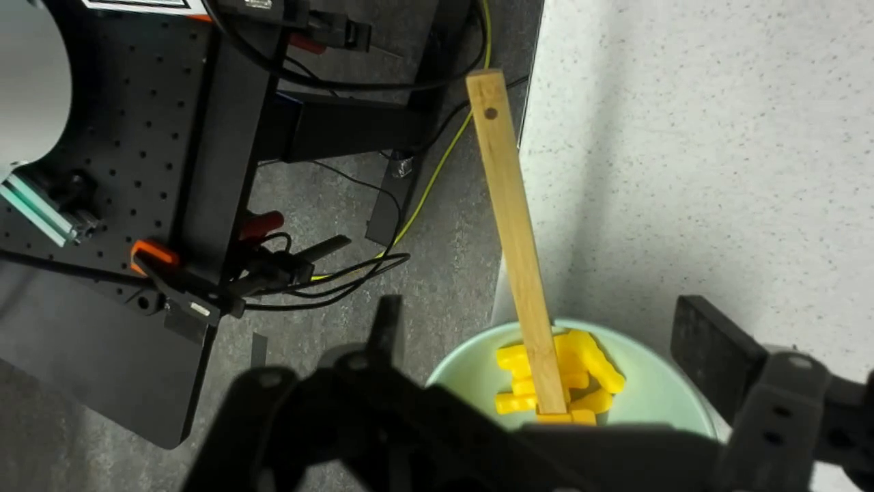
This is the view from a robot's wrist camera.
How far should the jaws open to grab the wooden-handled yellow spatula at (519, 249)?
Just about 1.6 cm.
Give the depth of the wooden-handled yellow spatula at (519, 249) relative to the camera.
23.9 cm or so.
